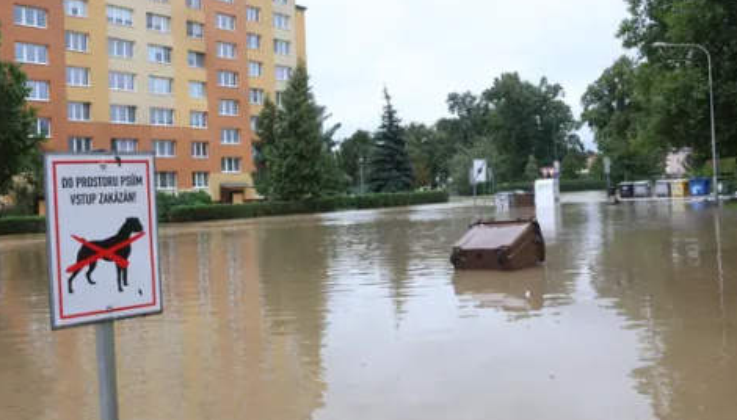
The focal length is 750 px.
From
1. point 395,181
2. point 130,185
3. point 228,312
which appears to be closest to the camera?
point 130,185

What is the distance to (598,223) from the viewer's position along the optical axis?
90.8 feet

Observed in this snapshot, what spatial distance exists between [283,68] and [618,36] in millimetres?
35159

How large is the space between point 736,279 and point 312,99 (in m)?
44.2

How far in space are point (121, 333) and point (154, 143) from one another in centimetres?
4931

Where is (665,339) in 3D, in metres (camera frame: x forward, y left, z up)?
(7.73, -2.97, -1.29)

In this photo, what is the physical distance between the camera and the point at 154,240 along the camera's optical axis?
298 centimetres

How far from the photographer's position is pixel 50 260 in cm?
272

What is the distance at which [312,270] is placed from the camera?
15553 mm

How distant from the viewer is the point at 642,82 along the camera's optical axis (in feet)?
120

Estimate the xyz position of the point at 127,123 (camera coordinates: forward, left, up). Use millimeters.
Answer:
(54152, 17755, 6410)

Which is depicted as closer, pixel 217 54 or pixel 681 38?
pixel 681 38

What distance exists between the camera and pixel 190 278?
14964mm

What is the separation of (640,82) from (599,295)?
94.1 ft

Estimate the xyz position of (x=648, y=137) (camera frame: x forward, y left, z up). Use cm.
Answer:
(3472, -1269, 333)

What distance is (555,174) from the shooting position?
210 ft

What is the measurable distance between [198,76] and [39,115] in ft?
50.6

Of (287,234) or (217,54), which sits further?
(217,54)

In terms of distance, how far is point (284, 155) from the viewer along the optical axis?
171 ft

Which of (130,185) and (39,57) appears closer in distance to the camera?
(130,185)

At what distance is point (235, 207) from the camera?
159ft

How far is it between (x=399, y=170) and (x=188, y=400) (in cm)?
6200

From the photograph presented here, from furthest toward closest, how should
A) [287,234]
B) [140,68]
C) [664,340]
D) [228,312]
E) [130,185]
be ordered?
[140,68], [287,234], [228,312], [664,340], [130,185]
